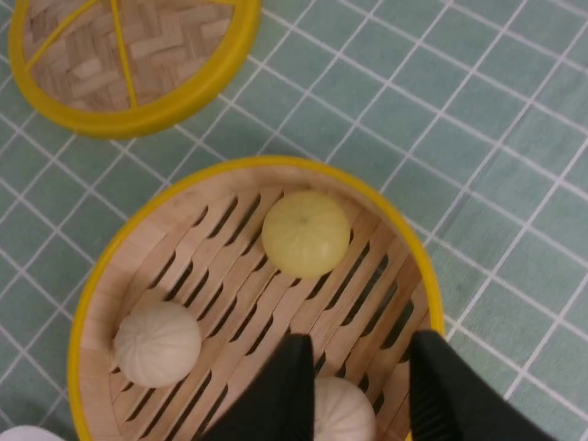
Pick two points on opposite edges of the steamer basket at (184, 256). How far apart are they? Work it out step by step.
True size ~ 21.9 cm
Edge pixels: (80, 299), (439, 298)
Size in pixels = sqrt((439 - 80)**2 + (299 - 298)**2) = 359 px
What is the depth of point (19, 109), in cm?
49.6
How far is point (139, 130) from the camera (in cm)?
44.8
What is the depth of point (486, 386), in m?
0.091
